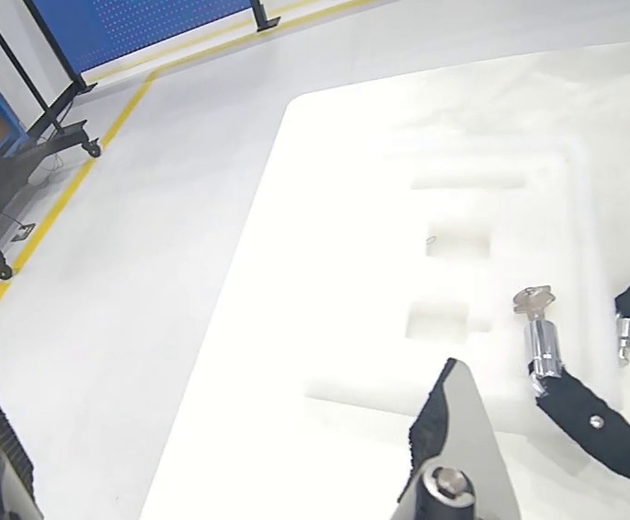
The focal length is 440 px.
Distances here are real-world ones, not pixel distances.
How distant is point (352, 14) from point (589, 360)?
2.85 m

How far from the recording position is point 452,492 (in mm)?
82

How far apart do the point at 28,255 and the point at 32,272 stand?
0.545 ft

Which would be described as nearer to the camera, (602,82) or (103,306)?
(602,82)

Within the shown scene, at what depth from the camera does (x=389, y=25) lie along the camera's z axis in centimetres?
253.8

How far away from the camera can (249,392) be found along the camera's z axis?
36.8cm

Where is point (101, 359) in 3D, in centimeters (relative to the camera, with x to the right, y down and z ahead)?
(-65.7, 29.9, 125.3)

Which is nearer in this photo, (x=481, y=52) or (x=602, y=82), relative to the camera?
(x=602, y=82)

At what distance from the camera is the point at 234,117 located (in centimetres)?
226.8

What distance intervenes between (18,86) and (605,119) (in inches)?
134.07

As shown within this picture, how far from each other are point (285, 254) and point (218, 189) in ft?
4.58

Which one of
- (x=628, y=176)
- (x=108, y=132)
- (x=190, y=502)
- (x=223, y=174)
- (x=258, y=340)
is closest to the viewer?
(x=190, y=502)

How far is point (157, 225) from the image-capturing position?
173.6 cm

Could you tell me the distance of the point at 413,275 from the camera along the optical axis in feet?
1.31

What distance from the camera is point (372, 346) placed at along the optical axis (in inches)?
13.85

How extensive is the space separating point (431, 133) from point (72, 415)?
3.705 ft

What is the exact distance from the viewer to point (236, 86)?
2.54 m

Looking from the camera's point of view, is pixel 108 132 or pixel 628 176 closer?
pixel 628 176

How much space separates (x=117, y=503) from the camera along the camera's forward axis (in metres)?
0.89

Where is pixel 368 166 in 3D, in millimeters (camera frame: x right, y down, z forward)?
(55, -100, 526)

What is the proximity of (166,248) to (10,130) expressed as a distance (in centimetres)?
197.2

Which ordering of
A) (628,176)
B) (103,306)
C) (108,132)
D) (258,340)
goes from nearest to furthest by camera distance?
(258,340) < (628,176) < (103,306) < (108,132)

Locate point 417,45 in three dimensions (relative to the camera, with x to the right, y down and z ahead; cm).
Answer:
(44.0, -94.9, 227.1)
